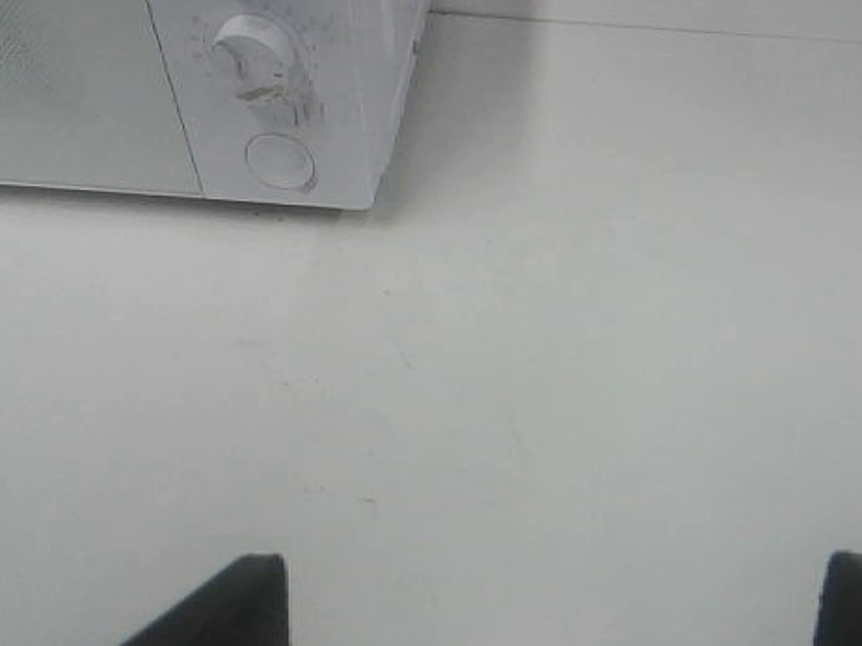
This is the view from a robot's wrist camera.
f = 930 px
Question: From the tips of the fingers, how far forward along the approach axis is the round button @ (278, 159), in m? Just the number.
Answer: 0.401

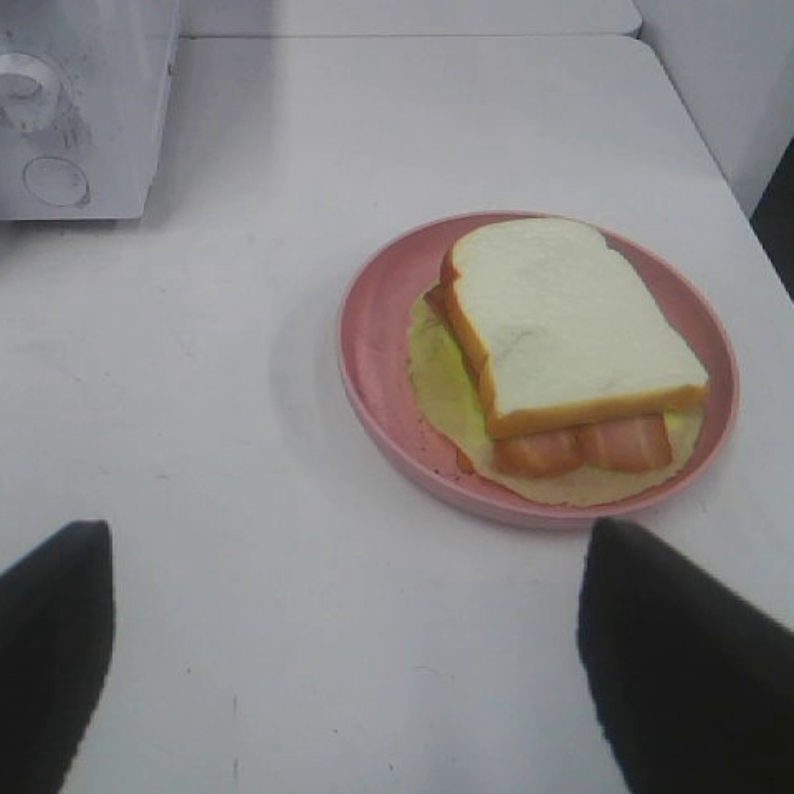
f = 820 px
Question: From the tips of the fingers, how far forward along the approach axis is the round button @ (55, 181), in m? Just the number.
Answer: 0.392

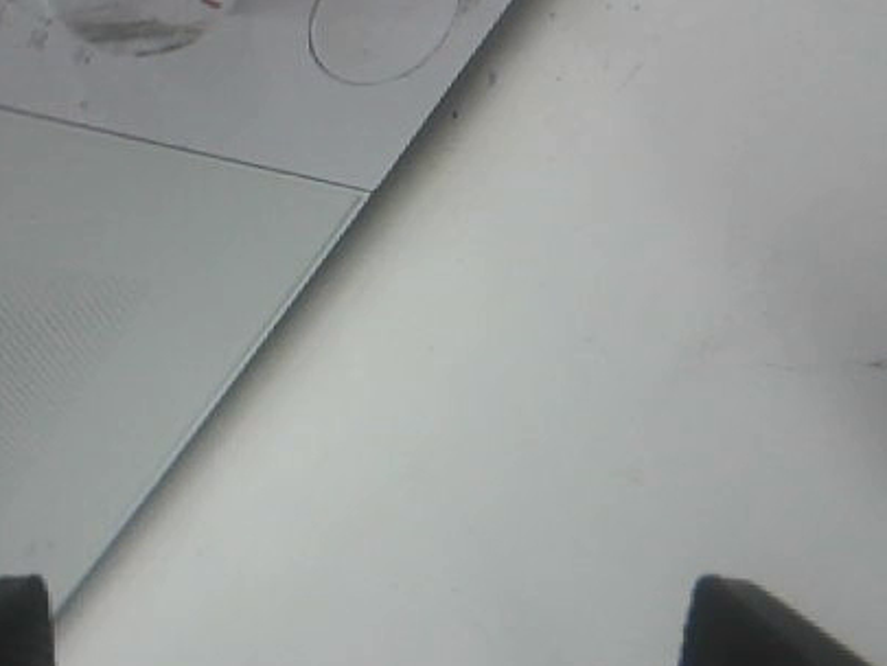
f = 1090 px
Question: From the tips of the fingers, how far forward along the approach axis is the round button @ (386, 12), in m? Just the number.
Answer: 0.150

